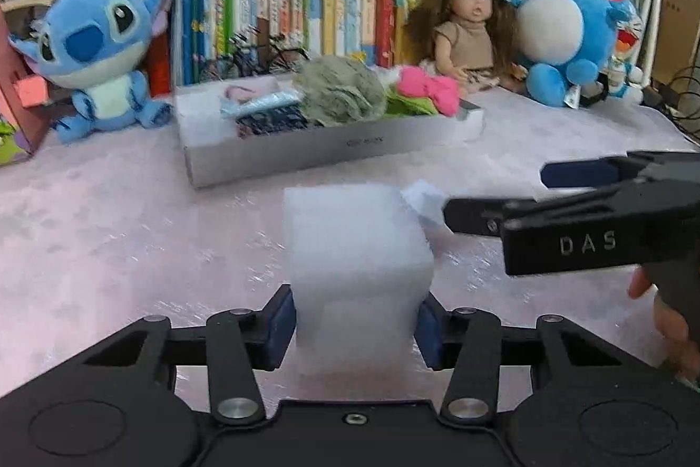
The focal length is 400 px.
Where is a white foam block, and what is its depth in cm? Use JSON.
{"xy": [358, 257], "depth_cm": 12.0}
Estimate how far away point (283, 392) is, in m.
0.150
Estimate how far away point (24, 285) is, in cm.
17.8
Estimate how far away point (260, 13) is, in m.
0.552
